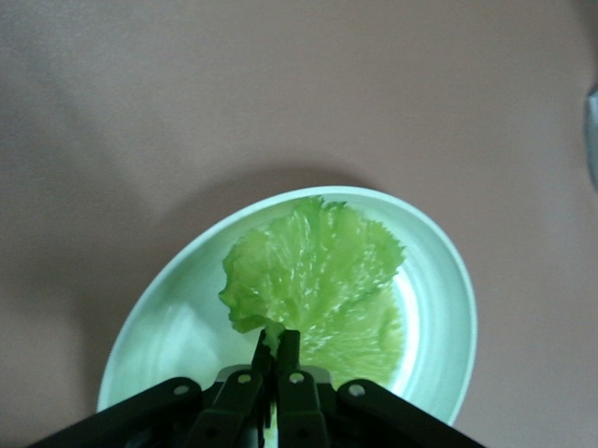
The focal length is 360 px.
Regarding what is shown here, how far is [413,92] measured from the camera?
0.198 m

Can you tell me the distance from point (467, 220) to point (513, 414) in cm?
18.0

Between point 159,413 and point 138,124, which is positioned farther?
point 138,124

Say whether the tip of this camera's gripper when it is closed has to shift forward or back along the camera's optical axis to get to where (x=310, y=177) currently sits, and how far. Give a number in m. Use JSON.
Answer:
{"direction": "forward", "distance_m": 0.019}

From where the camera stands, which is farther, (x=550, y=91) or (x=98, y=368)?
(x=550, y=91)

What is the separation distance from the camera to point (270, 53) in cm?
16.4

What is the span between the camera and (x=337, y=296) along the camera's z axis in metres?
0.167

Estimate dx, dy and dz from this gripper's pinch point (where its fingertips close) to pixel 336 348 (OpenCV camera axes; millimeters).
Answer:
(27, -4, 11)

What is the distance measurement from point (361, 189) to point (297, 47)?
7.3 centimetres

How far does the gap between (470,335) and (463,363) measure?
1.8cm

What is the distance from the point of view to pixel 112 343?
16.1 cm

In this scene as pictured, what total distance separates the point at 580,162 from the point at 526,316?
0.398 feet

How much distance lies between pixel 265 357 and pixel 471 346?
14.0cm

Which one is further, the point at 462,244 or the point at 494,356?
the point at 494,356

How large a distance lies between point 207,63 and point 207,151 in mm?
37

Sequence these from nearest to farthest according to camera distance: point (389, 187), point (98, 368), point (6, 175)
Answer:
point (6, 175), point (98, 368), point (389, 187)

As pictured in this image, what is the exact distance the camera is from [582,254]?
0.286 m

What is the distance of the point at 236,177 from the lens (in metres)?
0.169

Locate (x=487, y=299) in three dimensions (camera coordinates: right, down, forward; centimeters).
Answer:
(13.0, 5.0, 25.2)

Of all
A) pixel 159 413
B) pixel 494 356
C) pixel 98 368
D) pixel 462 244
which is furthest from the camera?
pixel 494 356

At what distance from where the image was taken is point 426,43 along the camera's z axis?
195mm

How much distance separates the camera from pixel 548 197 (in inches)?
10.14

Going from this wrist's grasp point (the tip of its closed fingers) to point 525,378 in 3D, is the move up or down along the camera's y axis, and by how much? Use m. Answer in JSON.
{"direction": "down", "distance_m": 0.059}

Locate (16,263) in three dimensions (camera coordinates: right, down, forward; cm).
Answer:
(-11.3, 1.4, 14.2)

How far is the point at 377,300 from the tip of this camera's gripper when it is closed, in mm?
58

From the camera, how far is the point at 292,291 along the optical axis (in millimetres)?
159

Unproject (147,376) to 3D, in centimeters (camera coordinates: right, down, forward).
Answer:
(-6.8, 6.5, 15.8)
